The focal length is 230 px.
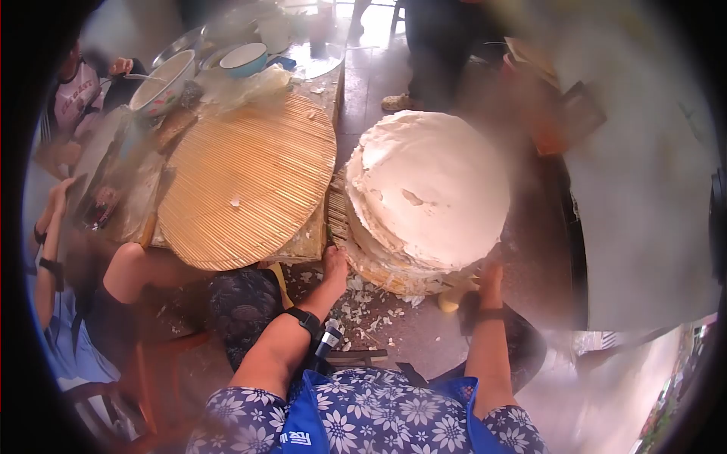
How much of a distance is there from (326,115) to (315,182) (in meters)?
0.165

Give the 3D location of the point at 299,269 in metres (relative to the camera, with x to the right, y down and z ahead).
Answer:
(-0.275, 0.159, 0.802)

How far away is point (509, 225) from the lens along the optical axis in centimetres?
94.5

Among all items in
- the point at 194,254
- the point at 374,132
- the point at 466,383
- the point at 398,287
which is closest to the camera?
the point at 466,383

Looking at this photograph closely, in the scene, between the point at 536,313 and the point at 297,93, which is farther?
the point at 536,313

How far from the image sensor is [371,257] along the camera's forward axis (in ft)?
1.786

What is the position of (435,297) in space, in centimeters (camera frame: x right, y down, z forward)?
(22.9, 27.2, 83.2)

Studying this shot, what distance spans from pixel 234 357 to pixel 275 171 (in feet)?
1.134

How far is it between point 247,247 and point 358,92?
105.5cm

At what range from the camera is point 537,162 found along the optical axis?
3.077 ft

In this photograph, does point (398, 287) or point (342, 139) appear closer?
point (398, 287)

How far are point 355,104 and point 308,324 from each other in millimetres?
1042

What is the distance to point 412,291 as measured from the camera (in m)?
0.546

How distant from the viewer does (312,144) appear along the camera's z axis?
0.413 meters

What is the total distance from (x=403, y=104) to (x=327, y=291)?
3.250ft

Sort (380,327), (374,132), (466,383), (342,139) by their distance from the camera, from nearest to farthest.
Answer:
1. (466,383)
2. (374,132)
3. (380,327)
4. (342,139)

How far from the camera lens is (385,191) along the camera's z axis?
420mm

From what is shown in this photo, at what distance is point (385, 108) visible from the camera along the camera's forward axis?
1.042 meters

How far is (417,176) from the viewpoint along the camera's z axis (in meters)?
0.444

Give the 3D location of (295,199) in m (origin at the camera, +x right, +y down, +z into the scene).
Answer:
(-0.135, -0.046, 0.377)

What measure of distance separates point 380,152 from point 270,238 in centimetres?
25.7

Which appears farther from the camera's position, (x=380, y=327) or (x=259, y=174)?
(x=380, y=327)

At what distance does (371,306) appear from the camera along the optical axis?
0.791m
